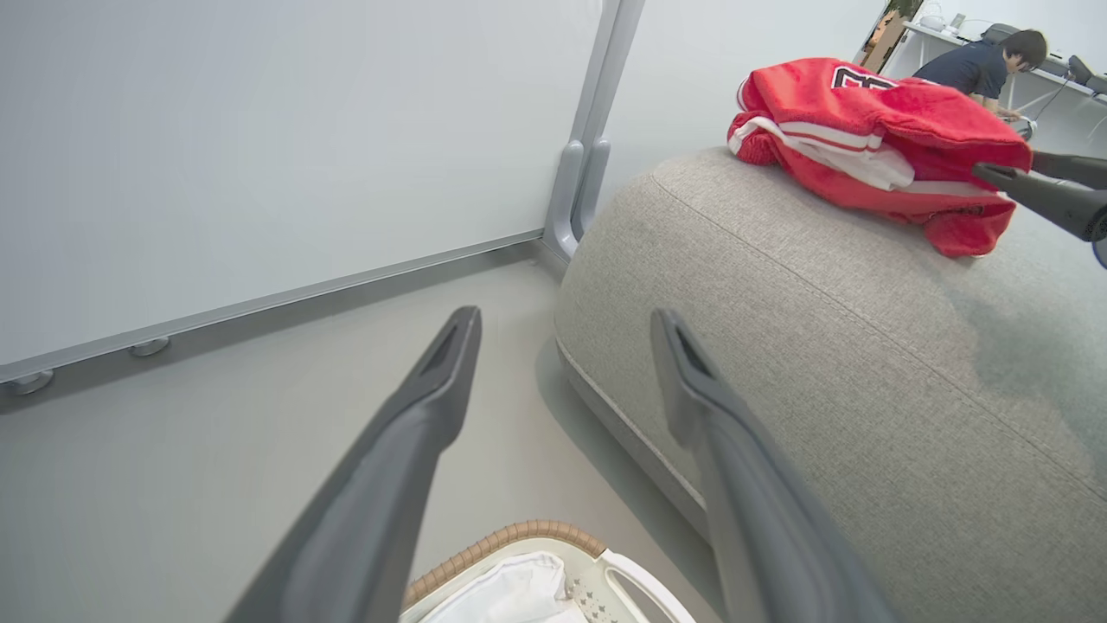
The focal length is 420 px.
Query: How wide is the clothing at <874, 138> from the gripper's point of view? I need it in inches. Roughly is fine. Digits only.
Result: 4
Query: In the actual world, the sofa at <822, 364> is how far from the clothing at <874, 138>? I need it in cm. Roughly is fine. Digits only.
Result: 17
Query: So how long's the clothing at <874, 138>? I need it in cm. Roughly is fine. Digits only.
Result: 24
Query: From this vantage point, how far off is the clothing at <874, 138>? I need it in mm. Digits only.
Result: 303
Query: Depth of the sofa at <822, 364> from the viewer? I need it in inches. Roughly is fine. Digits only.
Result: 12
